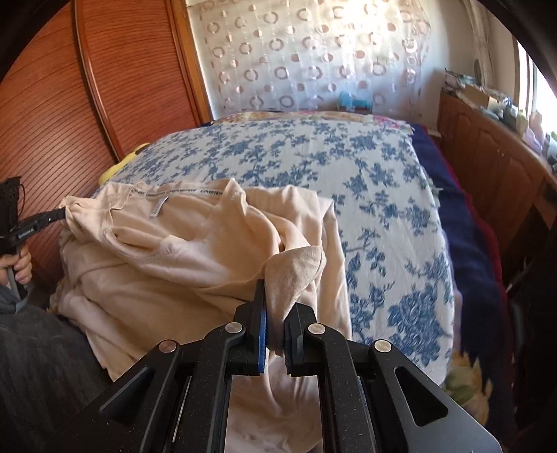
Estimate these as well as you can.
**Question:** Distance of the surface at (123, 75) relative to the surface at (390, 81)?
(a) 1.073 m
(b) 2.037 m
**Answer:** b

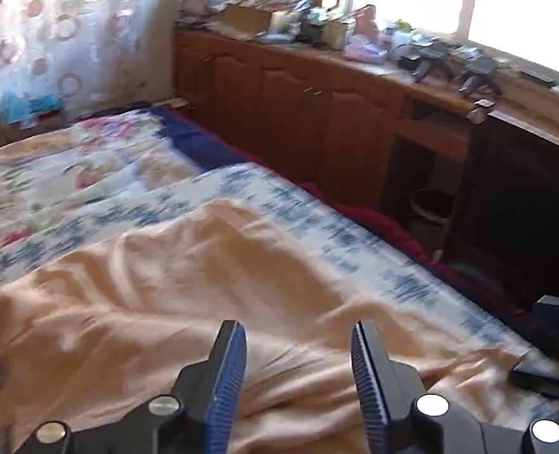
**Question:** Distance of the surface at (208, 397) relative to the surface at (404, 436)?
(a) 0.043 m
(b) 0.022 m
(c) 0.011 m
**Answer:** a

